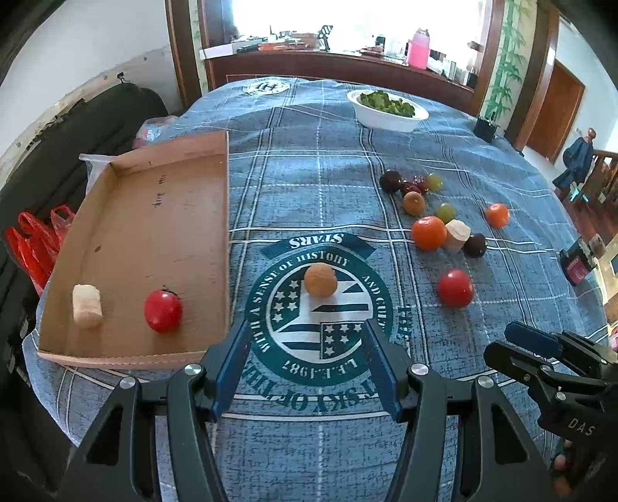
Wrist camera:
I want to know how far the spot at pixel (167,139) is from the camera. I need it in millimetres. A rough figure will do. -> 344
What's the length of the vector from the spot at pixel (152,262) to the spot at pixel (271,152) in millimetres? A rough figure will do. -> 218
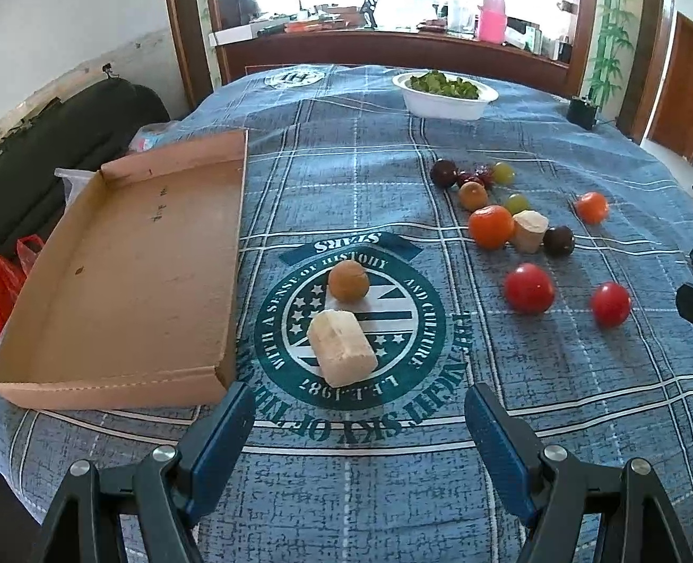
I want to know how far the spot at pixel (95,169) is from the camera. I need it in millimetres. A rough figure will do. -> 845
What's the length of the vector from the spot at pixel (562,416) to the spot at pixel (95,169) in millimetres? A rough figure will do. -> 1311
